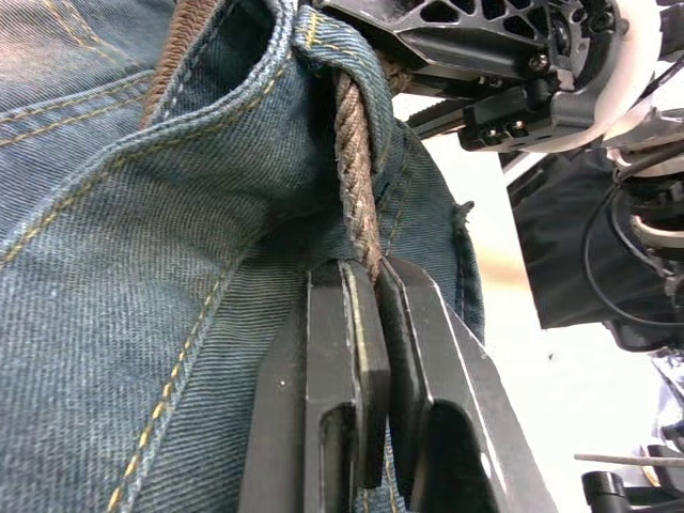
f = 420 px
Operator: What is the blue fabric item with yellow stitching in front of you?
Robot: It is a pair of denim jeans.
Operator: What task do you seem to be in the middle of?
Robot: I seem to be threading a braided belt through the loops of a pair of jeans.
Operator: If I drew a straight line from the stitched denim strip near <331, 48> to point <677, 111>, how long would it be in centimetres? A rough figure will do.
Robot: approximately 18 cm
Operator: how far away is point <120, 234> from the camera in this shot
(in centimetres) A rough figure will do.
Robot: approximately 8 cm
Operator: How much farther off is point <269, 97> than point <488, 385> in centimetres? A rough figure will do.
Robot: approximately 2 cm
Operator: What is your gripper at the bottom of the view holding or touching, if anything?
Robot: A brown braided belt
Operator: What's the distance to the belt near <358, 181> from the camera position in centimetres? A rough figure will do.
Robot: approximately 8 cm
